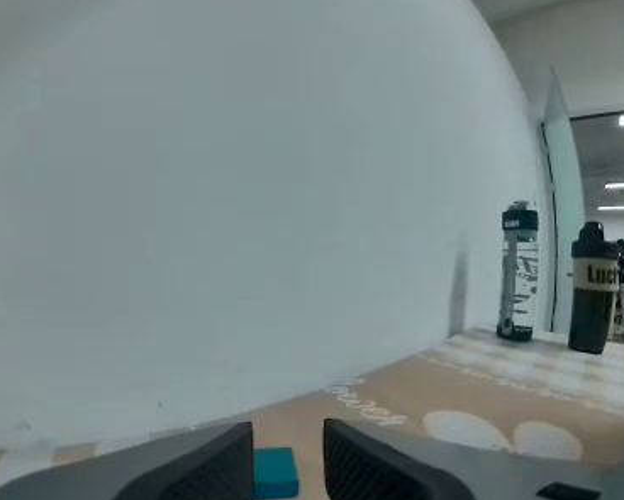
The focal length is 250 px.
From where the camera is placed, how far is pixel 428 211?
1.355ft

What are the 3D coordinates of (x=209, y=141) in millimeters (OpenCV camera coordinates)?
(-88, -97, 209)

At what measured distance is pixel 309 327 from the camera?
0.858 feet

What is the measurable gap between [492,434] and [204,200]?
330 mm

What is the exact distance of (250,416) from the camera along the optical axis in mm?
212

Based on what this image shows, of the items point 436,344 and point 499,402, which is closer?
point 499,402

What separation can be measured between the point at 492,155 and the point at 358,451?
2.861ft

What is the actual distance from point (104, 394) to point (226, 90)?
286 millimetres

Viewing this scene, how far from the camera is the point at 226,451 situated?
6.7 centimetres

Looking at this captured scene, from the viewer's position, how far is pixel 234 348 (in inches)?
8.35

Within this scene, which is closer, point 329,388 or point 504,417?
point 504,417

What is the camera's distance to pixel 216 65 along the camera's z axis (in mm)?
213

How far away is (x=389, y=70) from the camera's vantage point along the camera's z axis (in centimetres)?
37.2

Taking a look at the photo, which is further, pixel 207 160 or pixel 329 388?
pixel 329 388

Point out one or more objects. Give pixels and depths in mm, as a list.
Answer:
- teal block (277, 475): 125 mm

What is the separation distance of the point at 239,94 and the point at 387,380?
0.363 metres

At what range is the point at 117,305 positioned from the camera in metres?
0.159

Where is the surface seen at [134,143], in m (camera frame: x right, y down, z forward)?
(-0.137, -0.090, 0.172)
